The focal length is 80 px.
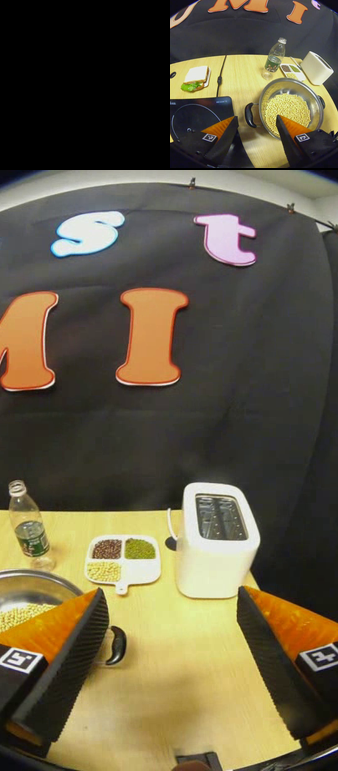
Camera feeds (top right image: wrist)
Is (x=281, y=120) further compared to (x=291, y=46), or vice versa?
(x=291, y=46)

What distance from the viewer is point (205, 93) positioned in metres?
0.276

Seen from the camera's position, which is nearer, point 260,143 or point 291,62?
point 260,143

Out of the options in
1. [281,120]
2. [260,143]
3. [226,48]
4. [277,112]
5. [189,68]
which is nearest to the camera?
[281,120]

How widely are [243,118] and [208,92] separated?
0.585ft

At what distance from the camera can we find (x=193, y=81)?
0.260m

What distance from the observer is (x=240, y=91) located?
1.031 feet

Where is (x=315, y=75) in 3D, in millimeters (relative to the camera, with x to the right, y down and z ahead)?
(359, -59, 365)

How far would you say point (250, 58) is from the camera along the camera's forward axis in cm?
49.5

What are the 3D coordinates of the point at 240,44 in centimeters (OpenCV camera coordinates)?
(-9.6, -32.6, 51.0)

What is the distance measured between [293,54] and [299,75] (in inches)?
16.63

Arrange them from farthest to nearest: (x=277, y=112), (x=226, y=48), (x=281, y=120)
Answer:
1. (x=226, y=48)
2. (x=277, y=112)
3. (x=281, y=120)

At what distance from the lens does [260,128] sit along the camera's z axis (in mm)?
224

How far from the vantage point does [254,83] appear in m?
0.353

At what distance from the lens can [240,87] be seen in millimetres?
327

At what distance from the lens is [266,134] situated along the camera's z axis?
20.9cm

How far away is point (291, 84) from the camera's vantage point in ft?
1.004

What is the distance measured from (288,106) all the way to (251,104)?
0.153 meters

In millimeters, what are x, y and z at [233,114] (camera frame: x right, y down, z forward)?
(-58, 97, 205)

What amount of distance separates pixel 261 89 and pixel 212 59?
0.371 meters

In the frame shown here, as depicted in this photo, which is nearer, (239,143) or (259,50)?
(239,143)

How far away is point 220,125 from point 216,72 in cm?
32.7

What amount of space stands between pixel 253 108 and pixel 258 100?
0.129ft
